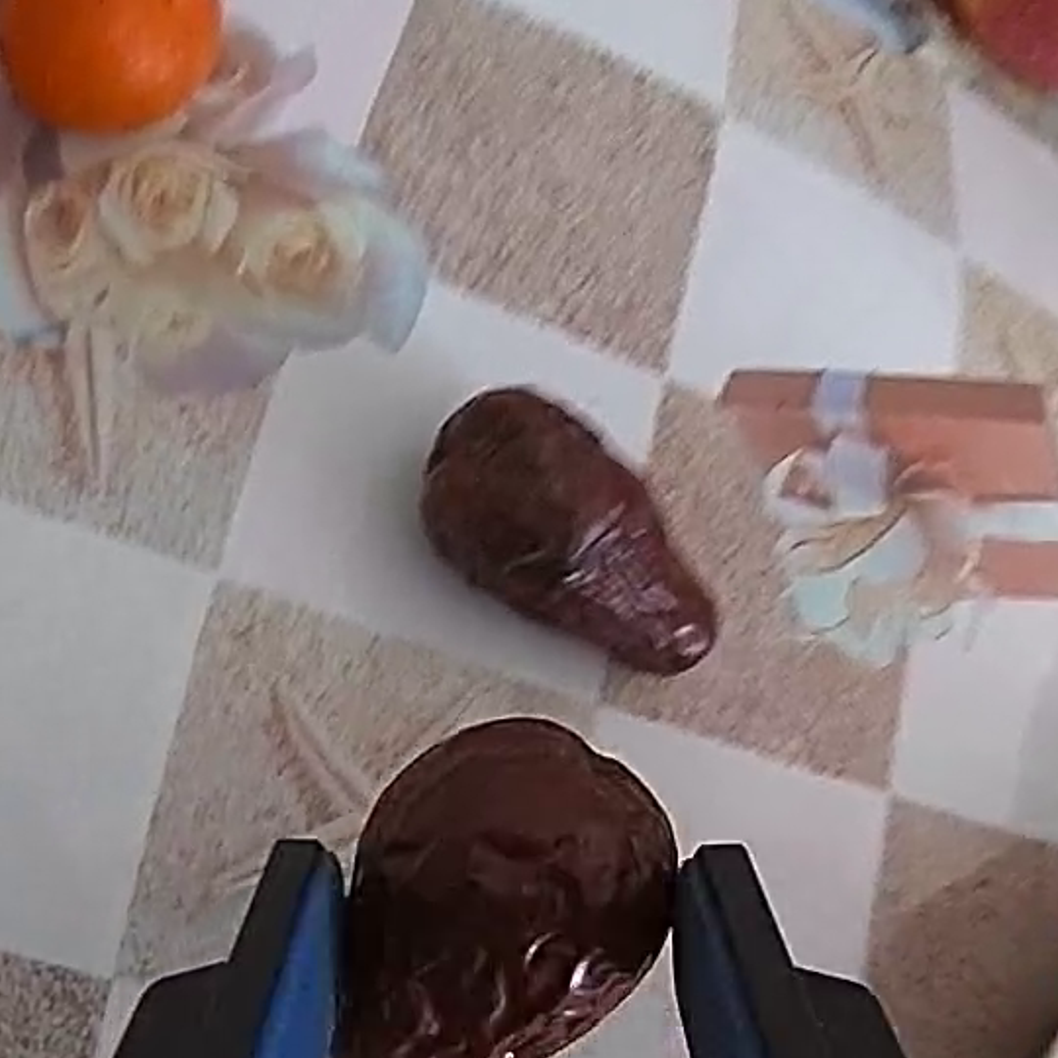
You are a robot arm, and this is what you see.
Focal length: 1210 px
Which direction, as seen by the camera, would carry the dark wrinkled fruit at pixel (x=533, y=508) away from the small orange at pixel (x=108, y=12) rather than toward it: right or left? right
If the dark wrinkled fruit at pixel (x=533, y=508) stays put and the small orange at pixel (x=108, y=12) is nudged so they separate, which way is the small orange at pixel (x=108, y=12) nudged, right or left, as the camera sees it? left
